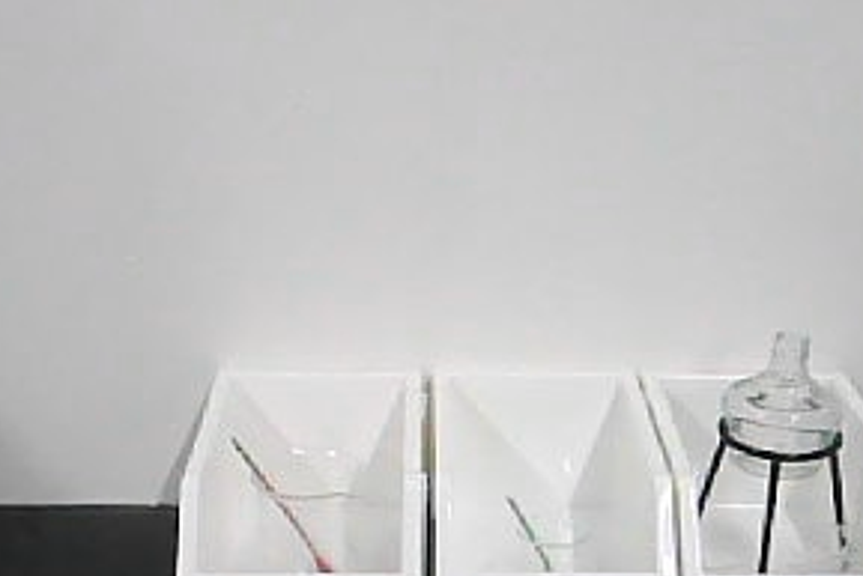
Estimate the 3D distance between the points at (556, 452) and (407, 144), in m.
0.26
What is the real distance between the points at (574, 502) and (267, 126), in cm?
36.4
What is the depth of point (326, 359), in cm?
110.4
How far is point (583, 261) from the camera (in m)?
1.07
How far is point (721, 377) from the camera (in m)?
1.10
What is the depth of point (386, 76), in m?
1.02
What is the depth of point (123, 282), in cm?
107.5
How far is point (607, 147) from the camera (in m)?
1.04
